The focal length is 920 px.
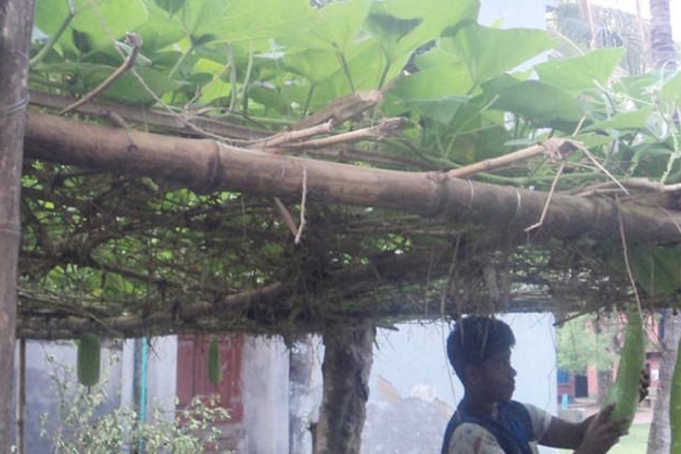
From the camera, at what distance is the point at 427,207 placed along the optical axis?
1.79m

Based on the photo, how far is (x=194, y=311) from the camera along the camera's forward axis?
3682mm

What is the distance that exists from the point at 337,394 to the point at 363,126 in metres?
2.50

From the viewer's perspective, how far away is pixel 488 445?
3.11m

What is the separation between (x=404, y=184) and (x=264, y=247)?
1204mm

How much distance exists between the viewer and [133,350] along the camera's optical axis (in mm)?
7001

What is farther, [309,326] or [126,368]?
[126,368]

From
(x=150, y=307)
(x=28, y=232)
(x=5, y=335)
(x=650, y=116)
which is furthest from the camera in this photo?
(x=150, y=307)

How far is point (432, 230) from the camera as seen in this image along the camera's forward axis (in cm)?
243

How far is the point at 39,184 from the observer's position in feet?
6.67

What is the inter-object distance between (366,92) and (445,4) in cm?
21

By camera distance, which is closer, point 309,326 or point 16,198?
point 16,198

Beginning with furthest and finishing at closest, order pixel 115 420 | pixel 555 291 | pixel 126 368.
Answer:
pixel 126 368 > pixel 115 420 > pixel 555 291

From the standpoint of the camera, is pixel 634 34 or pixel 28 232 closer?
pixel 28 232

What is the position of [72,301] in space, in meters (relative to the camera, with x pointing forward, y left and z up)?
(3.76, 1.11, -0.31)

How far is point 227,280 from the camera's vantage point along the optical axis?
3.42 meters

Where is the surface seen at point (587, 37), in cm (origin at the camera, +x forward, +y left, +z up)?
(1871, -491, 378)

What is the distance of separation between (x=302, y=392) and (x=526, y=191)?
21.6 ft

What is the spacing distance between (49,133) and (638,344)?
5.93 feet

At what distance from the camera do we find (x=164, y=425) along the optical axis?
19.1 feet

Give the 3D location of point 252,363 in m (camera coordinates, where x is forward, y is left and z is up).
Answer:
(8.04, 0.77, -1.20)

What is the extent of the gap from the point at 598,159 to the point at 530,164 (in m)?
0.16

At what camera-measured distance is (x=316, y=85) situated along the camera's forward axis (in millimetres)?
1785
